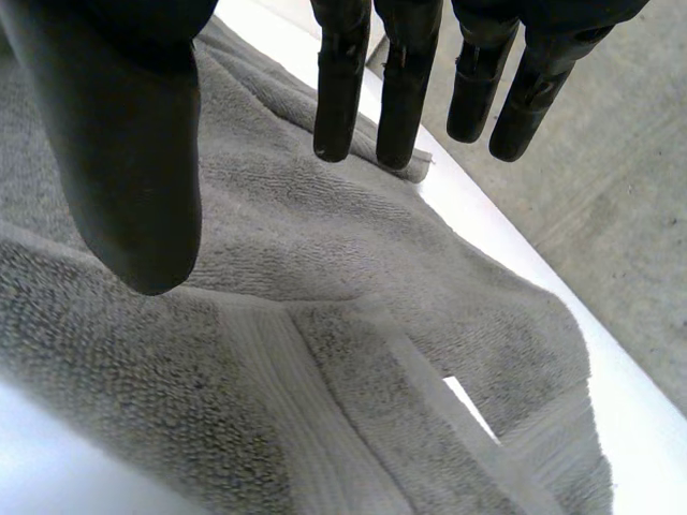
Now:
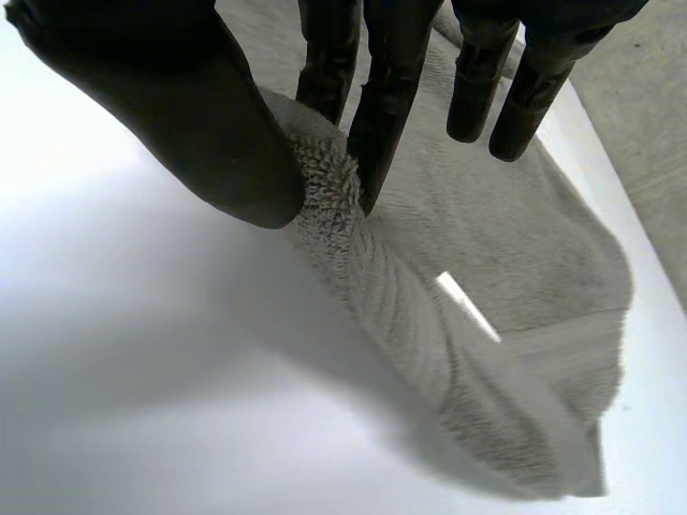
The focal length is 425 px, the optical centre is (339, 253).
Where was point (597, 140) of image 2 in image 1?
[491, 203]
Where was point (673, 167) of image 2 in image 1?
[563, 214]
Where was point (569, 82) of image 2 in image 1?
[451, 157]
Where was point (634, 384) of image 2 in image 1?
[613, 449]
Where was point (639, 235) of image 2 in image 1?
[557, 283]
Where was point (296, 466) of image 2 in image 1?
out of view
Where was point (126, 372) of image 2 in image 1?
out of view
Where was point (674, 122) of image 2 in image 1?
[550, 176]
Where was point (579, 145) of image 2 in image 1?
[476, 211]
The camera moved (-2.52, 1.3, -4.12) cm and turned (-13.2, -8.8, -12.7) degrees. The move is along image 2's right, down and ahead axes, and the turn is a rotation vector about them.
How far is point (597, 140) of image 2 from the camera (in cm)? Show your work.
In image 1: (491, 203)
Lens distortion: small
With the camera's turn undone = (491, 203) rotated by (13.2, 8.8, 12.7) degrees = (599, 140)
Parallax in x = 599 − 597 = 2 px, too small to triangulate
Depth by eye ≈ 66.9 cm
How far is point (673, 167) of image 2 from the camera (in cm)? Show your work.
In image 1: (563, 214)
Lens distortion: small
With the camera's turn undone = (563, 214) rotated by (13.2, 8.8, 12.7) degrees = (680, 169)
Parallax in x = 680 − 673 = 7 px, too small to triangulate
Depth by eye ≈ 59.4 cm
